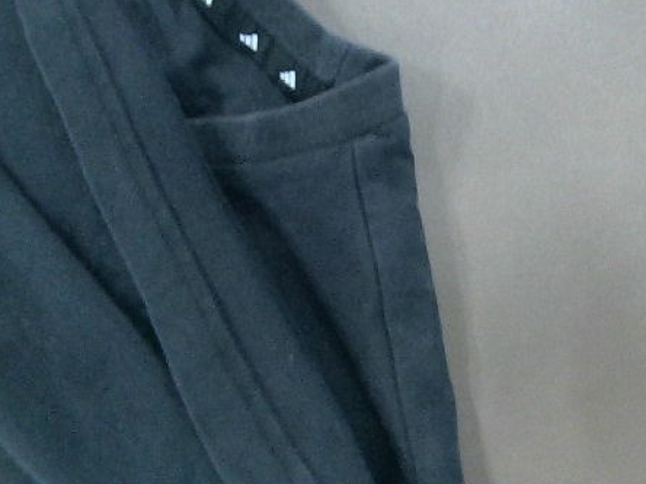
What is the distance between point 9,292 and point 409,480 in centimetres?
13.6

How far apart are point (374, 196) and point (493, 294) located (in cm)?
4.3

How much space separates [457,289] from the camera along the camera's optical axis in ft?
0.63

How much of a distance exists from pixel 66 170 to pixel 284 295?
0.277 ft

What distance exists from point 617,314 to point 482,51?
0.08 m

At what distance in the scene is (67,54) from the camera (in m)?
0.21

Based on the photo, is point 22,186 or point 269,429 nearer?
point 269,429

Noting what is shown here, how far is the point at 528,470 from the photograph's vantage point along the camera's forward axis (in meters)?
0.18

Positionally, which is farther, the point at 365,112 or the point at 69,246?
the point at 69,246

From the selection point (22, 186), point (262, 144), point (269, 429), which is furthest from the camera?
point (22, 186)

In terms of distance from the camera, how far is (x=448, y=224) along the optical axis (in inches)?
7.64

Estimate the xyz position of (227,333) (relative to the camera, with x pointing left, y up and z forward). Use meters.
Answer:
(0.026, -0.025, 0.181)

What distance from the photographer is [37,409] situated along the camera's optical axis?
0.676ft

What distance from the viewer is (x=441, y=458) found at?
0.18 metres

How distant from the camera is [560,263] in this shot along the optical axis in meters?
0.19

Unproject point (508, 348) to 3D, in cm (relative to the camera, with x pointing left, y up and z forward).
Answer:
(-5.2, -3.0, 18.8)

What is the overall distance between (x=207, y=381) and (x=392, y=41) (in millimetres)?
113

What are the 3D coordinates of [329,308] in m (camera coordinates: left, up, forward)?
(-0.002, -0.019, 0.190)

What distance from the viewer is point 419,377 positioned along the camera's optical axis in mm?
183

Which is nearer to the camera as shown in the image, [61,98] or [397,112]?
[397,112]

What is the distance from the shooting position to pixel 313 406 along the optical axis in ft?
0.59

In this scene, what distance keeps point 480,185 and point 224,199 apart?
0.245 feet

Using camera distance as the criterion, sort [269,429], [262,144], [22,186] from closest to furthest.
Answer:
[269,429] → [262,144] → [22,186]
